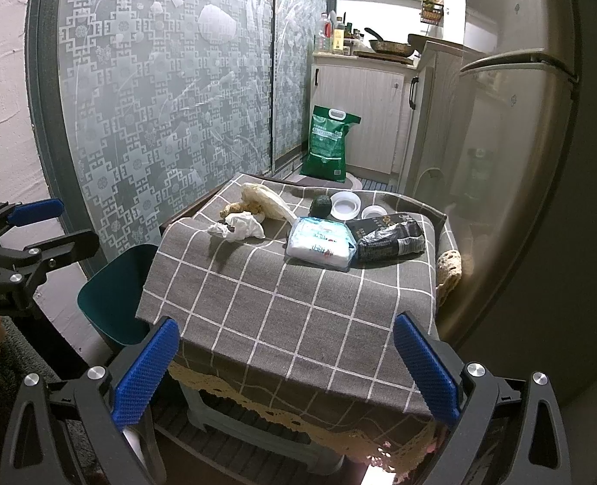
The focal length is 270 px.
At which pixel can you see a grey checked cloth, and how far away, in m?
[286, 302], 0.210 m

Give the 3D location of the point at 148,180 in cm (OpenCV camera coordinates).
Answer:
(-39.0, -16.2, 59.9)

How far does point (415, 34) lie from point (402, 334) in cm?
71.4

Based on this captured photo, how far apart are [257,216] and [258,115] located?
2.885 ft

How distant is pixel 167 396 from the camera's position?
47.5 centimetres

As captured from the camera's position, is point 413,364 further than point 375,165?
No

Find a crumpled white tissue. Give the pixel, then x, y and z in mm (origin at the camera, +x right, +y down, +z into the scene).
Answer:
(238, 226), at (-55, -15, 240)

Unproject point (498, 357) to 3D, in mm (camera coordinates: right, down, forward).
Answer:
(250, 142, 237)

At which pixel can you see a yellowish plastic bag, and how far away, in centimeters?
(264,202), 28.9 centimeters

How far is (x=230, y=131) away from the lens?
867 mm

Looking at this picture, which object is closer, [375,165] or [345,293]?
[345,293]

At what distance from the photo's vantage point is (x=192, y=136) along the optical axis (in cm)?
70.2

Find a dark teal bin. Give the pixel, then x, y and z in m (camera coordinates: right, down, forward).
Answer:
(121, 289), at (-0.387, 0.105, 0.485)

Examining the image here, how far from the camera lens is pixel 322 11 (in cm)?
127.1

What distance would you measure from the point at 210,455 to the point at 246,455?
77mm

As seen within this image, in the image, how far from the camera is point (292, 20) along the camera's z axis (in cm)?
100.8

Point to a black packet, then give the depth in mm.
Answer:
(389, 237), 241 mm

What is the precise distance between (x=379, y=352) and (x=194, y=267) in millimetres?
176

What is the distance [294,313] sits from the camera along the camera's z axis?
0.205 metres

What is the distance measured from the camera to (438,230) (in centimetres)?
30.4

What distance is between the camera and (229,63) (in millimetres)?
719

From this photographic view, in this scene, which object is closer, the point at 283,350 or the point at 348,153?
the point at 283,350
